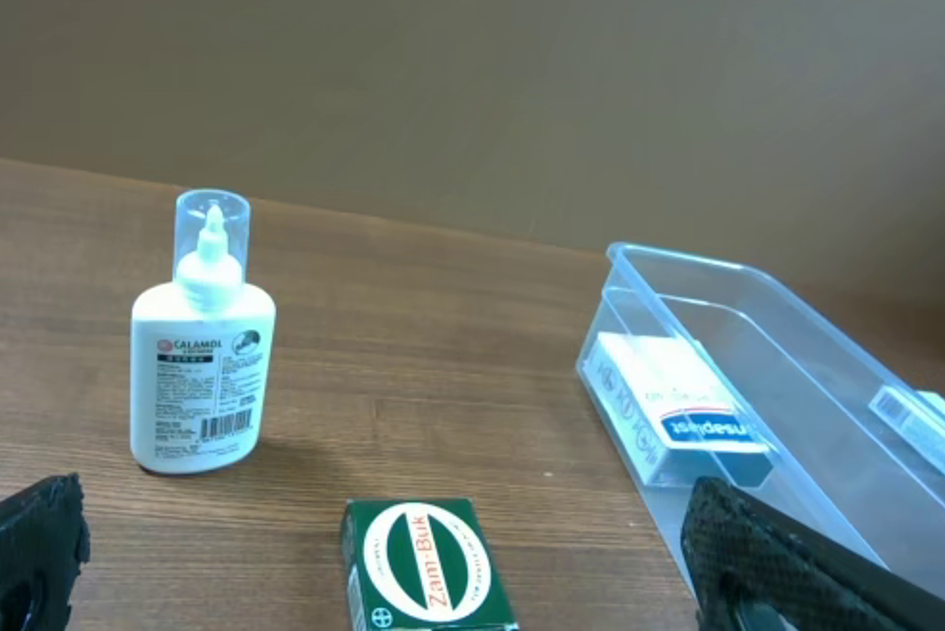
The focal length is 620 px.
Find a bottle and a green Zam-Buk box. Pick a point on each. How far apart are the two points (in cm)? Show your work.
Bottle: at (202, 315), depth ≈ 26.2 cm
Green Zam-Buk box: at (418, 562), depth ≈ 26.3 cm
Gap in the image plane ≈ 13.9 cm
Depth gap = 26.3 − 26.2 = 0.1 cm
Distance = √(gap in the image plane² + depth gap²) = √(13.9² + 0.1²) = 13.9 cm
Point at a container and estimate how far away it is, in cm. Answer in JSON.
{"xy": [875, 457], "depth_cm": 35.3}
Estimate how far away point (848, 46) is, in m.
0.587
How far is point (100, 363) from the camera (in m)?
0.366
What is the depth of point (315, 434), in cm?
35.3
